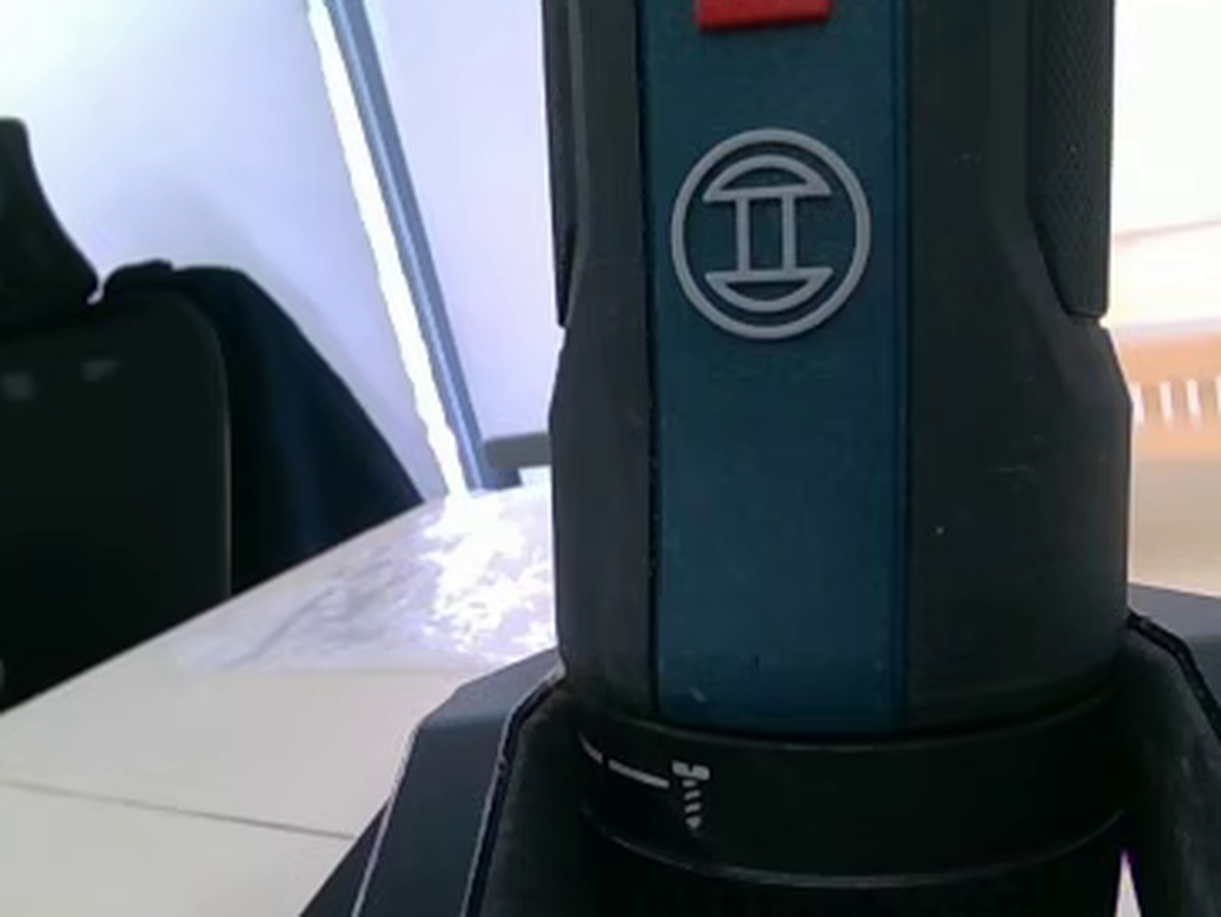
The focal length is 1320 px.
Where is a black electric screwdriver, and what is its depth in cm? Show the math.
Pixel: (841, 413)
Endpoints: (557, 509), (1126, 499)
Size in the image = √((1126 − 557)² + (509 − 499)²) = 569 px
Actual size ≈ 3.5 cm
Depth = focal length × actual size / size in the image = 1320 × 3.5 / 569 = 8.1 cm
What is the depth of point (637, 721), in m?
0.081
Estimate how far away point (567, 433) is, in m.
0.083
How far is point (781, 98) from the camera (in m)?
0.072
